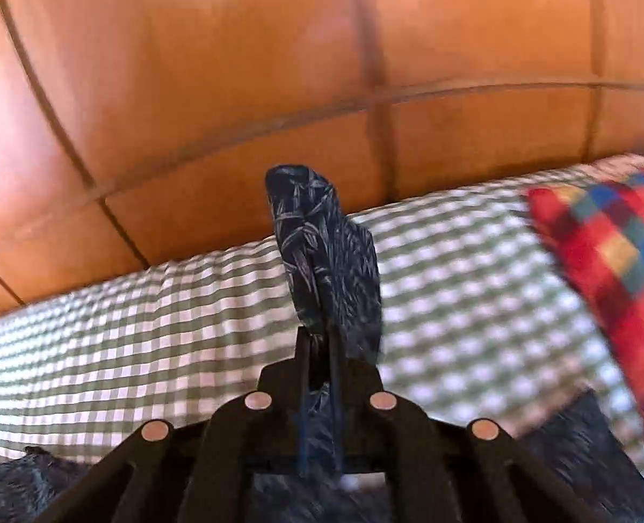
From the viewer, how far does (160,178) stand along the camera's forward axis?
38.8 centimetres

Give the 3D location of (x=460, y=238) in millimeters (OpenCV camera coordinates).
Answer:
(155, -26, 349)

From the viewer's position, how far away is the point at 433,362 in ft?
0.89

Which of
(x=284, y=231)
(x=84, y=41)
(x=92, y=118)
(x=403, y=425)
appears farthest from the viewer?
(x=92, y=118)

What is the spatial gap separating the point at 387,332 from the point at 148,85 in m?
0.37

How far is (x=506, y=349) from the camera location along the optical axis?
0.26 m

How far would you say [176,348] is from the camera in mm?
336

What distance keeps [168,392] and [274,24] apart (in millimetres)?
399

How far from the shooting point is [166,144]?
0.36 metres

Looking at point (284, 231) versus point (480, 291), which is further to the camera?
point (480, 291)

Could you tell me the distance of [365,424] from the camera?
0.238 ft

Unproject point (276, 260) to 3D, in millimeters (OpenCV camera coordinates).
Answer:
(-54, -1, 392)

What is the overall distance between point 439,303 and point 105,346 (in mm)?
405

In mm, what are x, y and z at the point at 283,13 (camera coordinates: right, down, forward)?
(-38, -257, 273)

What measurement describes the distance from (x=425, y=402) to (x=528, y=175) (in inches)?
14.22

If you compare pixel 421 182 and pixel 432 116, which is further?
pixel 421 182

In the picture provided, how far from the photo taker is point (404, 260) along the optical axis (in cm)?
35.0

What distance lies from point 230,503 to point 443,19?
0.43m

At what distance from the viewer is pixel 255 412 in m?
0.07

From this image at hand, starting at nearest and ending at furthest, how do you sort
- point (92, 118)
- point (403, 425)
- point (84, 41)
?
point (403, 425)
point (84, 41)
point (92, 118)

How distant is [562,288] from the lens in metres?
0.27

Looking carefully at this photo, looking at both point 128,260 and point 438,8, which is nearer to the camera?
point 438,8

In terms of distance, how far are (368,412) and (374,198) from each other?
1.329ft
